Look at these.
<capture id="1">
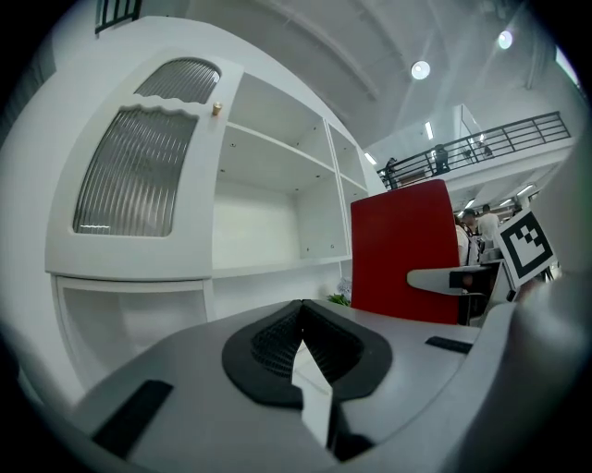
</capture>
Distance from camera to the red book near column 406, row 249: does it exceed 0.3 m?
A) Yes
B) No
B

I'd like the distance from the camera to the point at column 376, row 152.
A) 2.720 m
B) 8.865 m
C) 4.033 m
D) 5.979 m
C

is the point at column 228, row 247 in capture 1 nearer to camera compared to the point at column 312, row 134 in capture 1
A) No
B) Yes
B

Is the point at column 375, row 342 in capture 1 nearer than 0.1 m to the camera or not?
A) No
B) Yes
B

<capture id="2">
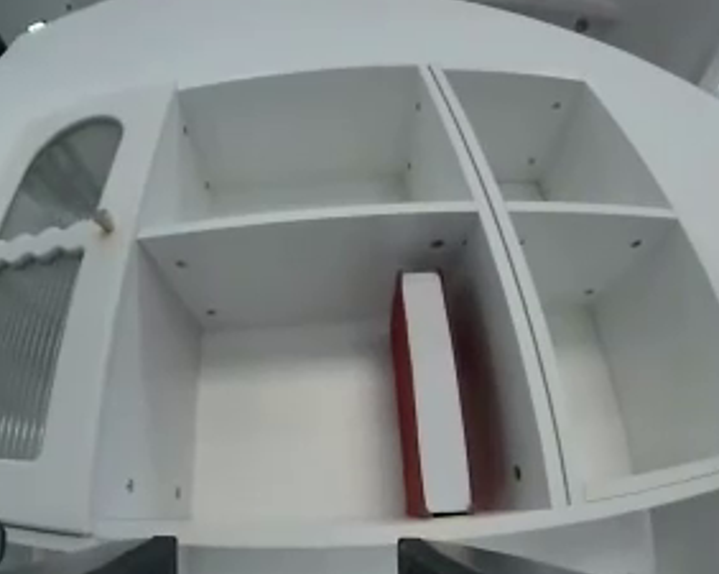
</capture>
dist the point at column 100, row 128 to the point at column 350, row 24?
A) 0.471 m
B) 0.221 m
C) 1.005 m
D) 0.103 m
C

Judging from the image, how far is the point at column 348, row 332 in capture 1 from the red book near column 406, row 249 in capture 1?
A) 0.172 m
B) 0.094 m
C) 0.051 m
A

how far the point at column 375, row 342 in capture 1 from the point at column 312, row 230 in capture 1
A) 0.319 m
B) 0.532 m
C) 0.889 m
B

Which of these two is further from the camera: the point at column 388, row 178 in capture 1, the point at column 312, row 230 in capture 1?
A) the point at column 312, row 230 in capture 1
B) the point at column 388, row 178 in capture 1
B

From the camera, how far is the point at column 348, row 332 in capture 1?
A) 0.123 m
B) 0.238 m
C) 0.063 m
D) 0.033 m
C

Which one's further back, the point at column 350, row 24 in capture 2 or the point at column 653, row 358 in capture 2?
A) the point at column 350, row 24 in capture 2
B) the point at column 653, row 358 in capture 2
A

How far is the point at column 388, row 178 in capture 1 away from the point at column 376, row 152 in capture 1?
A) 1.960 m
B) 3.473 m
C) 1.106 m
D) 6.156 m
C

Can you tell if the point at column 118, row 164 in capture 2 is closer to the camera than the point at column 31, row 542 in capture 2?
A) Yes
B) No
B

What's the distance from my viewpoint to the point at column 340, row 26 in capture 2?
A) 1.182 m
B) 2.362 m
A

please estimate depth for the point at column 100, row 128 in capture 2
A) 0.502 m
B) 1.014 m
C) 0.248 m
A

